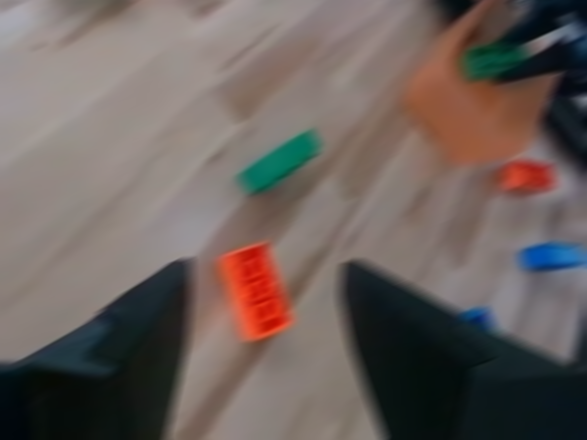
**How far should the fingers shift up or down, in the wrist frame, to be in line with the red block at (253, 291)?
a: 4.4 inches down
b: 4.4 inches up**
a

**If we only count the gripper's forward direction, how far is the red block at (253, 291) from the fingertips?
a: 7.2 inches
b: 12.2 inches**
a

